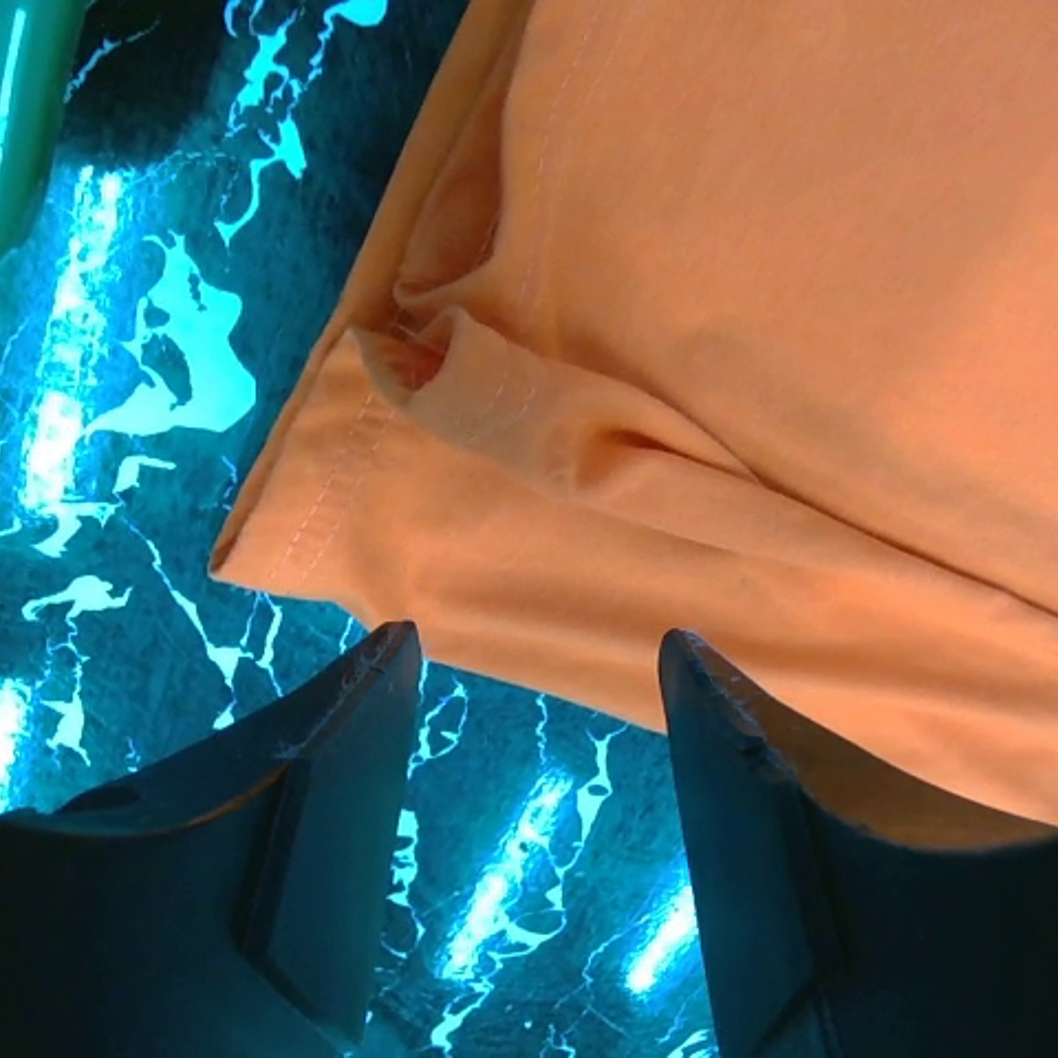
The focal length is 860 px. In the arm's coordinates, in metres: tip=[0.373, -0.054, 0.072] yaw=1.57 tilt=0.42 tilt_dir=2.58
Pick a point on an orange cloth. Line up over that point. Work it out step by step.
Orange cloth: pixel (807, 331)
Spot straight below the gripper: (486, 506)
Offset right in the picture ≈ 0.074 m
Offset up in the picture ≈ 0.037 m
Picture right, in the arm's axes = (cos(yaw), sin(yaw)) = (cos(1.57), sin(1.57)) = (0.001, 1.000)
Picture up, in the arm's axes = (-sin(yaw), cos(yaw)) = (-1.000, 0.001)
Move = offset right × picture right + offset up × picture up = 0.074 × (0.001, 1.000) + 0.037 × (-1.000, 0.001) = (-0.037, 0.074) m
Goal = tip + move = (0.373, -0.054) + (-0.037, 0.074) = (0.336, 0.020) m
Distance to move = √((-0.037)² + 0.074²) = 0.083 m
Lined up to begin with (within 0.02 m)? 0.083 ≥ 0.02, so no
